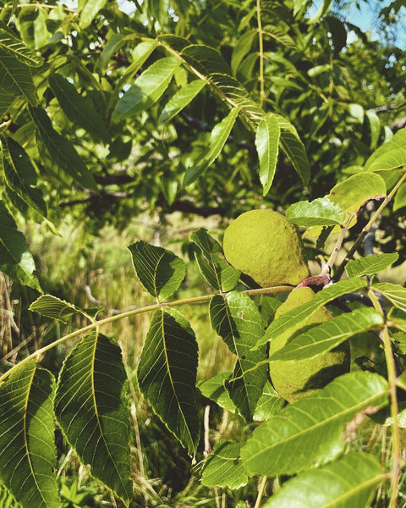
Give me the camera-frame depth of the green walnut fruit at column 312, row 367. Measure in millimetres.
337 mm.
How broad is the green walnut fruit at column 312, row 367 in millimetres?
45 mm.
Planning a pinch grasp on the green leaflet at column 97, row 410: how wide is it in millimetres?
38 mm.
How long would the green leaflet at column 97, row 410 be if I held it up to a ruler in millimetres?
92 mm.
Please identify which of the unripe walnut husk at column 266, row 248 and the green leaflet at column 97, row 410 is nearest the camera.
The green leaflet.
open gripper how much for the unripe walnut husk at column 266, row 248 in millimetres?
44 mm.
